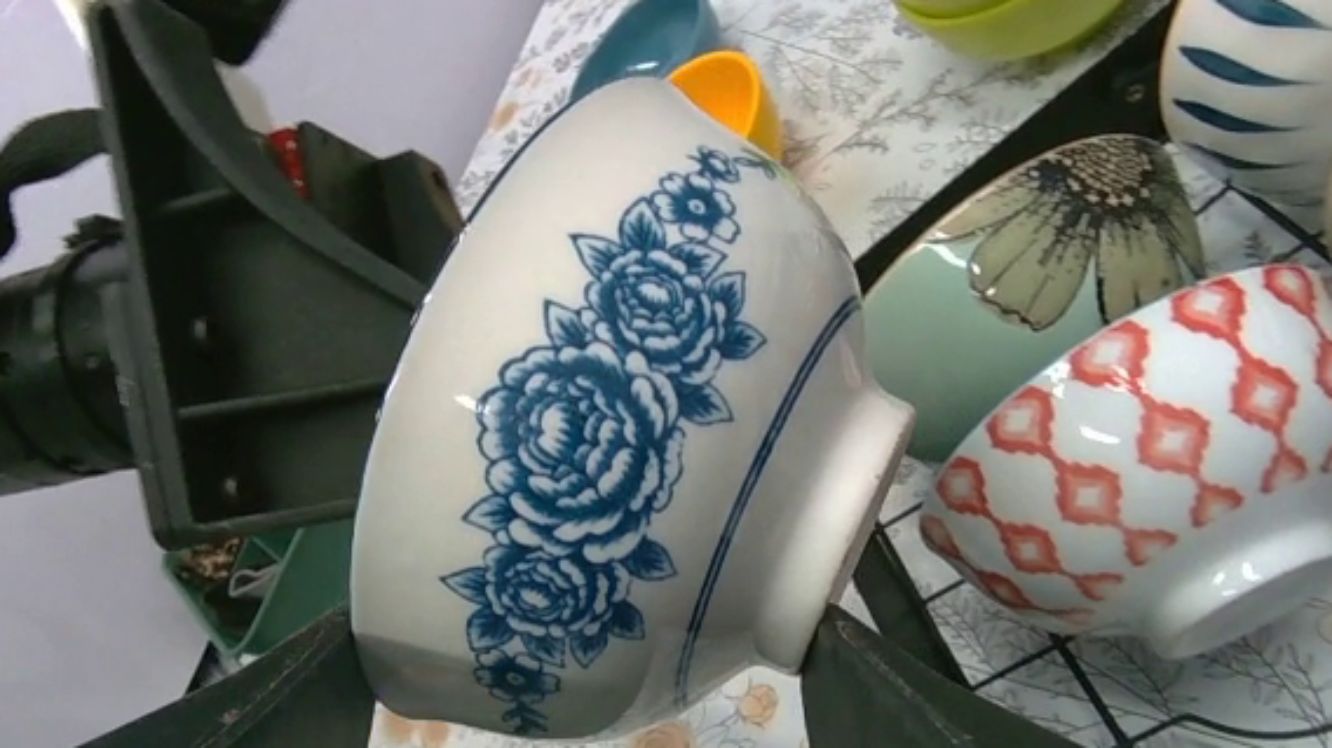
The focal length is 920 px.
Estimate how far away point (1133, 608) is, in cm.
22.2
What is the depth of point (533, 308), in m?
0.11
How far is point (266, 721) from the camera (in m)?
0.10
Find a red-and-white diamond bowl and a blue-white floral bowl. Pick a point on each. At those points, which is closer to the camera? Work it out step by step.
Red-and-white diamond bowl: at (1152, 495), depth ≈ 20.3 cm
Blue-white floral bowl: at (636, 449), depth ≈ 11.2 cm
Depths: 11.2 < 20.3
Answer: blue-white floral bowl
